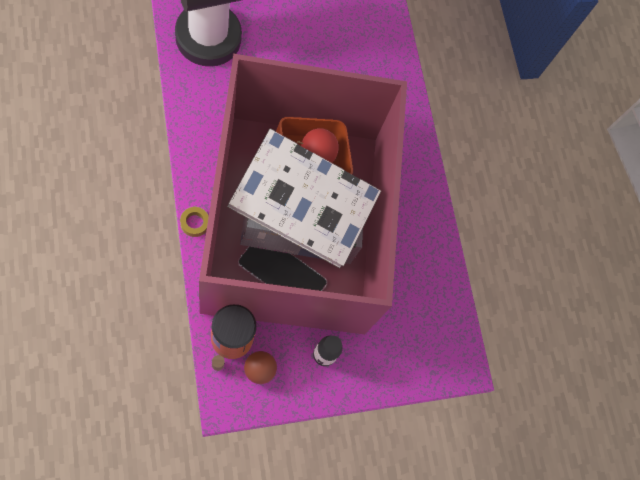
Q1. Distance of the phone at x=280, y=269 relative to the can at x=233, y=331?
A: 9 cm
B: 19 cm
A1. B

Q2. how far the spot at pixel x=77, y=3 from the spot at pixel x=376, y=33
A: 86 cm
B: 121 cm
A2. B

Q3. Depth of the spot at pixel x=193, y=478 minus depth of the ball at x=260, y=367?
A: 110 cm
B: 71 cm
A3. B

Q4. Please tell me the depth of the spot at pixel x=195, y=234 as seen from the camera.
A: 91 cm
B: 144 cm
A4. B

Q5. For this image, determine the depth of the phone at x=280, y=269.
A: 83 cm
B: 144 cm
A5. B

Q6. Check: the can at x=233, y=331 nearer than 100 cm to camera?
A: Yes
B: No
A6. B

